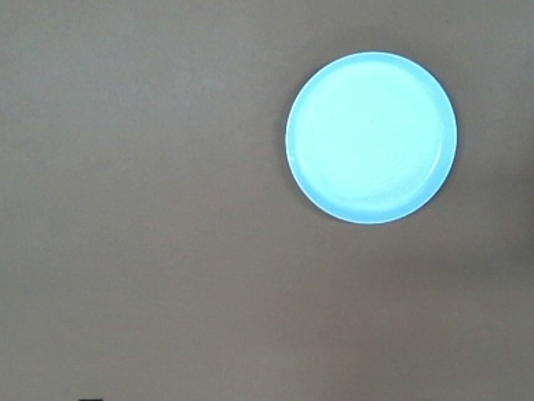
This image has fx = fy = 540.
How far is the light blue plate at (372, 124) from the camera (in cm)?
58.8
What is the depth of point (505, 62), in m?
0.575
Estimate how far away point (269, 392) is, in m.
0.675
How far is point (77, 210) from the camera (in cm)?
64.2
